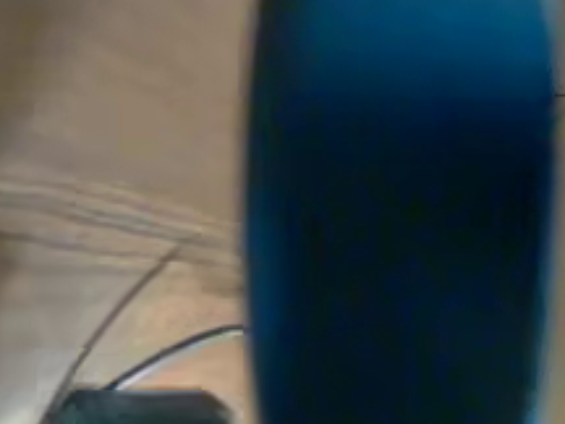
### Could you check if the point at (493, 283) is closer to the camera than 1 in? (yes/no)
No.

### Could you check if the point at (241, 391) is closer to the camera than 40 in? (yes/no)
Yes.

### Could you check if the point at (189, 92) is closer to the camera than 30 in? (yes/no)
Yes.

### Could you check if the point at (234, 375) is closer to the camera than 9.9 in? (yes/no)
No.

